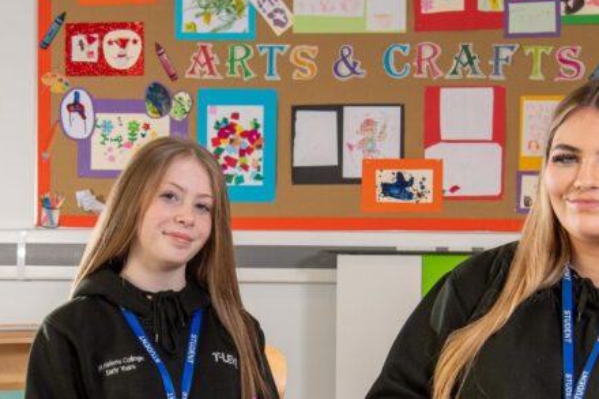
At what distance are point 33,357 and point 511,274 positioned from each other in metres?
0.74

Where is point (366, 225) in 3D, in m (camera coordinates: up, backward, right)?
(-0.10, -4.82, 0.26)

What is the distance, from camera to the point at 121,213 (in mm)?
2033

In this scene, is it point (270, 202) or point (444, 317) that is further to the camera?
point (270, 202)

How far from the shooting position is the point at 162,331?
1999mm

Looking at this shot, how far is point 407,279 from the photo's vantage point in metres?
4.53

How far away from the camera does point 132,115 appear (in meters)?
4.83

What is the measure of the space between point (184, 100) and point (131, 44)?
0.99ft

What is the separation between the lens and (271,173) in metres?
4.83

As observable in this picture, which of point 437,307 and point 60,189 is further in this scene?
point 60,189

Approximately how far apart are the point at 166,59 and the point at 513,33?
4.42 ft

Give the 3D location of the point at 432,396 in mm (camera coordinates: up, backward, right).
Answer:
(-289, -1800, 194)

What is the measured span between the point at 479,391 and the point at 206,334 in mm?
504

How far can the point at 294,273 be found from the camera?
4.79 meters

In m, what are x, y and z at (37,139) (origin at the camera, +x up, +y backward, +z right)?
(0.24, -4.84, -1.04)

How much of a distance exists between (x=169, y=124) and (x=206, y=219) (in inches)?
112

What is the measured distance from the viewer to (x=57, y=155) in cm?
484

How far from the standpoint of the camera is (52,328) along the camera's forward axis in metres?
1.92

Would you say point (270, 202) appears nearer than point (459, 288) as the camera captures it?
No

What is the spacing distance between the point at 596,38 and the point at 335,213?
47.3 inches

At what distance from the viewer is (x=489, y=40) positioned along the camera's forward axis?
484cm
